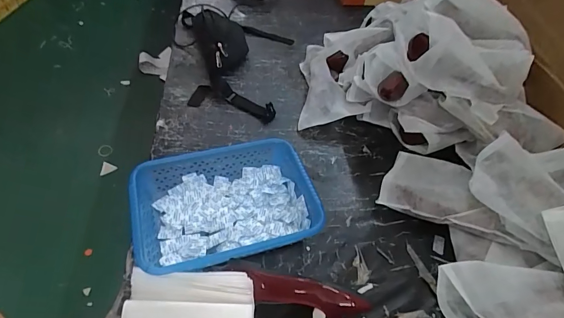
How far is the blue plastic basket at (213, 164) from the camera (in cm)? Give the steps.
Opposite edges: (131, 236), (320, 200)
True span ~ 37.3 cm
Span in the image = sqrt((320 - 131)**2 + (236 - 200)**2) = 192 px
Focal length ~ 360 px
Depth = focal length * true span / span in the image = 360 * 37.3 / 192 = 69.9 cm
